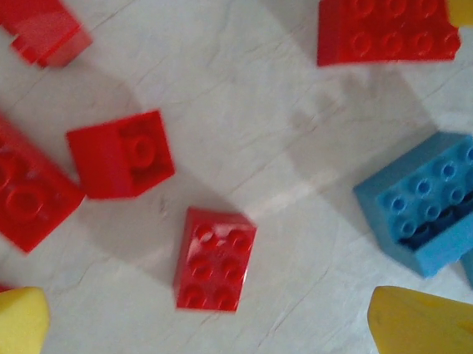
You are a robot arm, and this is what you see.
**Which of the two, the light blue block @ (x=427, y=200) or the small red block @ (x=121, y=153), is farther from the gripper's fingertips right now?
[A] the small red block
[B] the light blue block**
B

**Relative to the gripper's fingertips, which is farther away, the long red brick @ (x=2, y=179) or the six-stud red brick @ (x=215, y=258)?
[A] the six-stud red brick
[B] the long red brick**
B

**Find the six-stud red brick @ (x=215, y=258) in the image. Is the eight-stud red brick @ (x=385, y=26) to the right or left of it?
[A] left
[B] right**
B

**I need the gripper to get closer to the eight-stud red brick @ (x=385, y=26). In the image, should it go down or up?
[A] down
[B] up**
B

